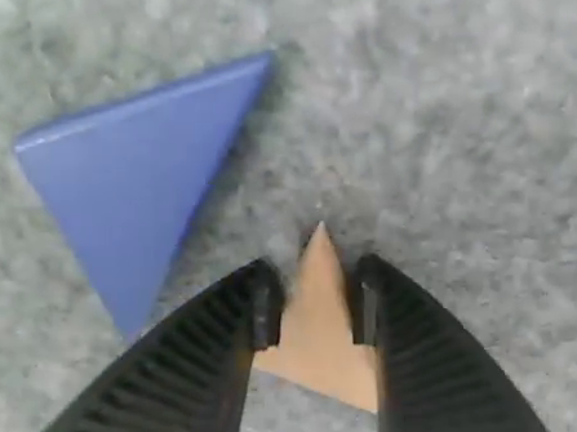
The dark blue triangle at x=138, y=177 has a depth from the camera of 11 centimeters.
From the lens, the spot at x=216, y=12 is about 10 centimeters away.
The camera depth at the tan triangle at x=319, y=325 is 12 centimeters.
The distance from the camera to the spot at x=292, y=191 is 11 centimeters.
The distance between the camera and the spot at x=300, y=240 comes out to 12 centimeters.
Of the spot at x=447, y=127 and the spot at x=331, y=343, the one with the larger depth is the spot at x=331, y=343.
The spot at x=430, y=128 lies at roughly 10 centimeters from the camera.
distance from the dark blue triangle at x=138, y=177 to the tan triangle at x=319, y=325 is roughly 5 centimeters
